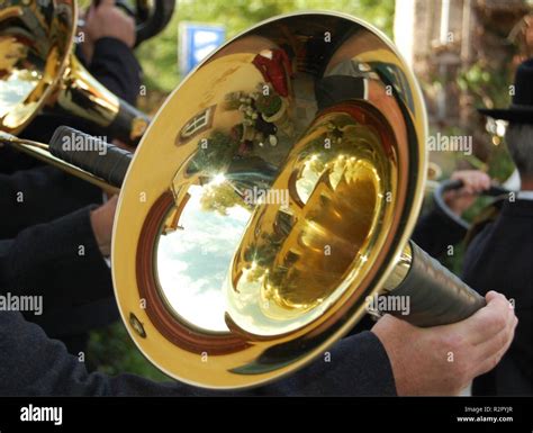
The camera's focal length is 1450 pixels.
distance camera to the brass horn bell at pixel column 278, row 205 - 113.3cm
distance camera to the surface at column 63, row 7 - 165.2cm
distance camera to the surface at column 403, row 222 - 95.3cm
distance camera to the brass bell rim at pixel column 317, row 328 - 97.6cm
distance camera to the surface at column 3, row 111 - 156.1cm
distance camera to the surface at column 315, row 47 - 109.7cm
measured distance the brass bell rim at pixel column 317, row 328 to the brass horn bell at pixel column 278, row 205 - 18.0cm
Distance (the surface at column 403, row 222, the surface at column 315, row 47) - 20.2cm
